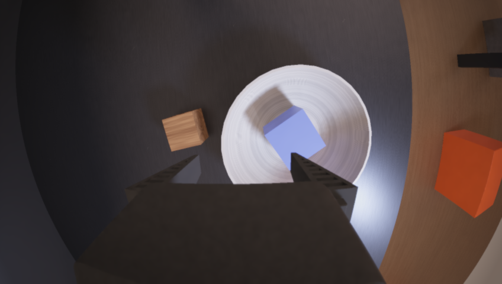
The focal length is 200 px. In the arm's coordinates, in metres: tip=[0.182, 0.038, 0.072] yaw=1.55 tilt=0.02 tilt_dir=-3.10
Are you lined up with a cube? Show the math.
Cube: at (293, 135)
Where the gripper would land: (249, 133)
Error right in the picture ≈ 0.050 m
Error up in the picture ≈ 0.005 m
Picture right, in the arm's axes = (cos(yaw), sin(yaw)) = (cos(1.55), sin(1.55)) = (0.021, 1.000)
Picture up, in the arm's axes = (-sin(yaw), cos(yaw)) = (-1.000, 0.021)
Move = error right · picture right + error up · picture up = 0.050 · (0.021, 1.000) + 0.005 · (-1.000, 0.021) = (-0.004, 0.050) m
Target = tip + move = (0.182, 0.038) + (-0.004, 0.050) = (0.178, 0.088) m
Length of the move = √((-0.004)² + 0.050²) = 0.050 m
Lined up (within 0.02 m)? 0.050 ≥ 0.02, so no
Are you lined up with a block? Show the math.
Block: at (185, 129)
Where the gripper would land: (249, 133)
Error right in the picture ≈ -0.076 m
Error up in the picture ≈ 0.012 m
Picture right, in the arm's axes = (cos(yaw), sin(yaw)) = (cos(1.55), sin(1.55)) = (0.021, 1.000)
Picture up, in the arm's axes = (-sin(yaw), cos(yaw)) = (-1.000, 0.021)
Move = error right · picture right + error up · picture up = -0.076 · (0.021, 1.000) + 0.012 · (-1.000, 0.021) = (-0.014, -0.076) m
Target = tip + move = (0.182, 0.038) + (-0.014, -0.076) = (0.168, -0.038) m
Length of the move = √((-0.014)² + (-0.076)²) = 0.077 m
Lined up (within 0.02 m)? 0.077 ≥ 0.02, so no
